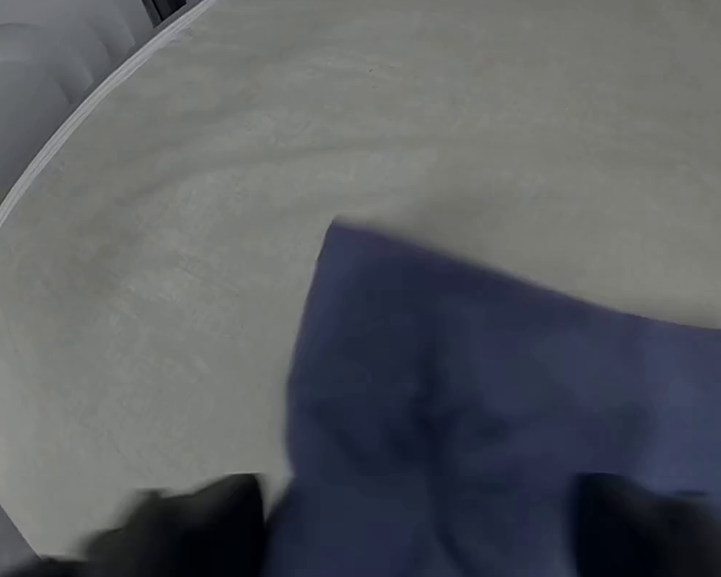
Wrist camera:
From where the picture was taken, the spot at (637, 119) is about 28.2 centimetres away.
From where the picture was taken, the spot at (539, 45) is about 33.4 centimetres away.
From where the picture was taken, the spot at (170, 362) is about 25.3 centimetres away.
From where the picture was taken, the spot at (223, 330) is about 25.6 centimetres away.
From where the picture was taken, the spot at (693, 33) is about 35.6 centimetres away.
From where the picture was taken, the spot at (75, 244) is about 31.0 centimetres away.
